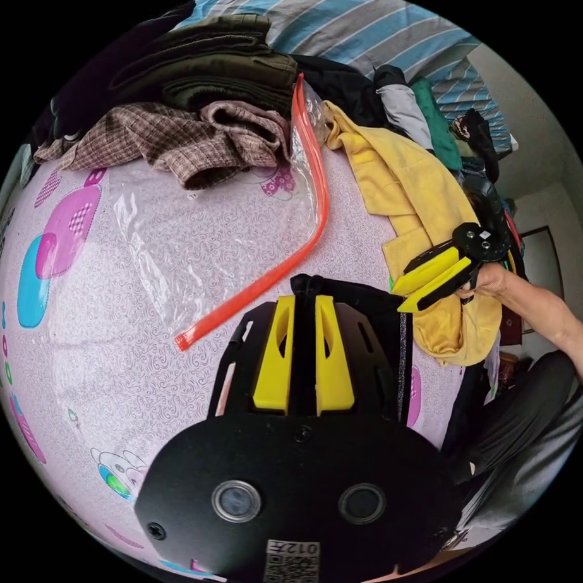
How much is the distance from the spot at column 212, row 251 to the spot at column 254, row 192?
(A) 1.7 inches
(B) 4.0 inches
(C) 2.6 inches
B

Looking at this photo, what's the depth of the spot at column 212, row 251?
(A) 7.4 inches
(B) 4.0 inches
A

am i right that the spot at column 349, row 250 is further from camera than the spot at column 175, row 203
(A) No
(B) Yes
B

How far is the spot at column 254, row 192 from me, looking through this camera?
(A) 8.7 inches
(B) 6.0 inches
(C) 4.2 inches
A

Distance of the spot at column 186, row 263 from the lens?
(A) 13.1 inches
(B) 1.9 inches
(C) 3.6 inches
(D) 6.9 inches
D

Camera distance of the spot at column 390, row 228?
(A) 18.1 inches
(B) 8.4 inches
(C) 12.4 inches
C

